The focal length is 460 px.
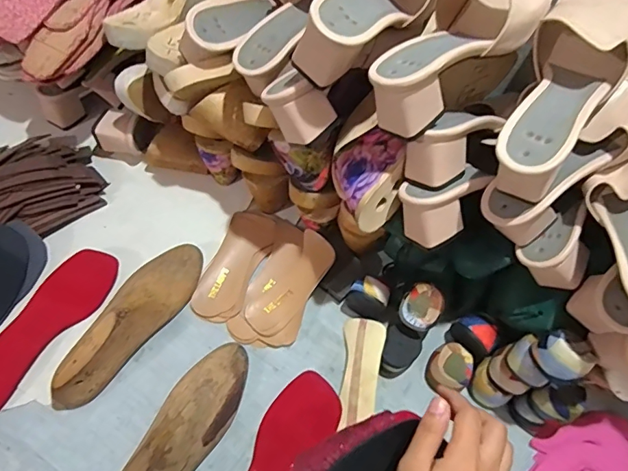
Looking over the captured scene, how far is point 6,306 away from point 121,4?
1.419 feet

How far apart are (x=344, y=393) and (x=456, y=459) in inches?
10.39

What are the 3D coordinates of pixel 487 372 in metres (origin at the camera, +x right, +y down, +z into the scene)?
(0.211, 0.169, 0.570)

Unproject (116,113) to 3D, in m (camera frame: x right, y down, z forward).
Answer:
(-0.300, -0.185, 0.697)

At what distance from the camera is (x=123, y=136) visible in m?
0.664

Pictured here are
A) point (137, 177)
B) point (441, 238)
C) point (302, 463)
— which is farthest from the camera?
point (137, 177)

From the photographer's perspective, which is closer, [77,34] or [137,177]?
[77,34]

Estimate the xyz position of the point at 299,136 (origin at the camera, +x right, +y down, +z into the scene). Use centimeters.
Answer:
(-1.5, -9.9, 46.8)

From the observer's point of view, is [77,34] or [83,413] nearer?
[83,413]

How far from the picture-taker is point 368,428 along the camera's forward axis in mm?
384

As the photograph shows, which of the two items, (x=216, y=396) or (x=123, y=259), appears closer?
(x=216, y=396)

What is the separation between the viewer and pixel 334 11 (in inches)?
15.78

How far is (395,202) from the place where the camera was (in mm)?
508

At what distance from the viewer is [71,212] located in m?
0.648

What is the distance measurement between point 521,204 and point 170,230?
0.449m

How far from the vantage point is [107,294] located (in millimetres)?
596

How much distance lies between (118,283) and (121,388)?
13.5cm

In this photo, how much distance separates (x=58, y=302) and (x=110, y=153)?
0.839ft

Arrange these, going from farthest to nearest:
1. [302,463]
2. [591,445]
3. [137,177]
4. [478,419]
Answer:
[137,177] → [591,445] → [302,463] → [478,419]

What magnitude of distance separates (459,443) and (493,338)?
27.8 centimetres

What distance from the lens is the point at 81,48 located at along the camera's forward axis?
58.9cm

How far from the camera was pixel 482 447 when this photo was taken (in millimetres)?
330

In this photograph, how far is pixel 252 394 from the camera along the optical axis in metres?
0.565
